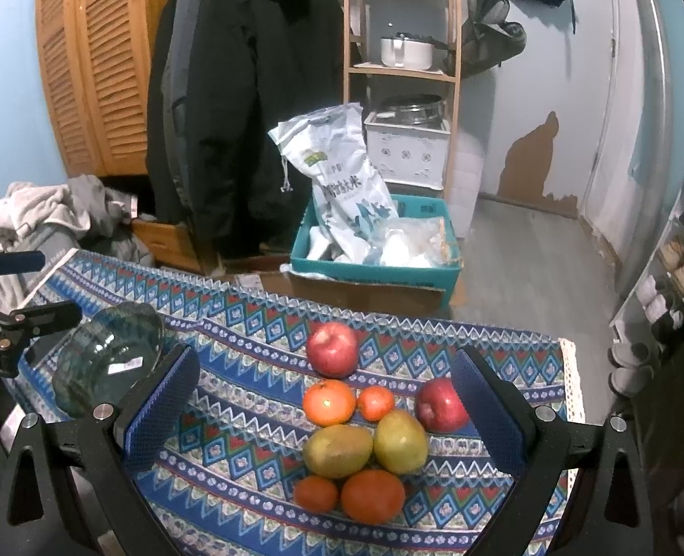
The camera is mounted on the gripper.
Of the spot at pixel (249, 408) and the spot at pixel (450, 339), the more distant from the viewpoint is the spot at pixel (450, 339).
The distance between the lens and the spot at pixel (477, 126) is 91.7 centimeters.
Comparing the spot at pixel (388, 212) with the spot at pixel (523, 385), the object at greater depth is the spot at pixel (388, 212).
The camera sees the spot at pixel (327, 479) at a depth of 28.0 centimeters.
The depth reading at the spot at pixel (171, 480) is 26.6 centimeters.
